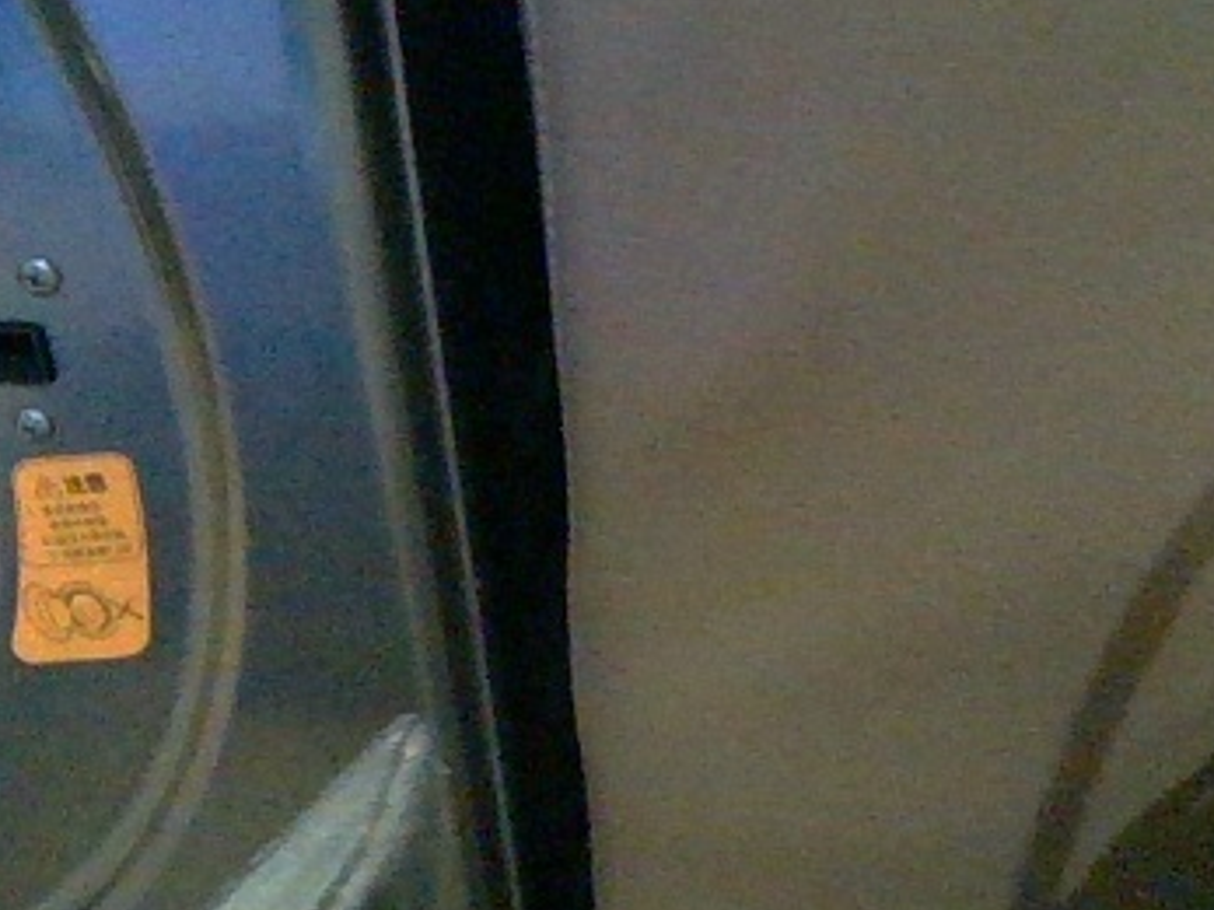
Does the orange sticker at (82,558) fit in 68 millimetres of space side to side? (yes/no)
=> Yes
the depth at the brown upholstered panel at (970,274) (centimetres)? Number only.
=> 28.5
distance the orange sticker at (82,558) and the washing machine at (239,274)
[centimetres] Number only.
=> 8.7
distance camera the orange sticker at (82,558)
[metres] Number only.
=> 0.322
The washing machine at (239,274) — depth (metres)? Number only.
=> 0.284
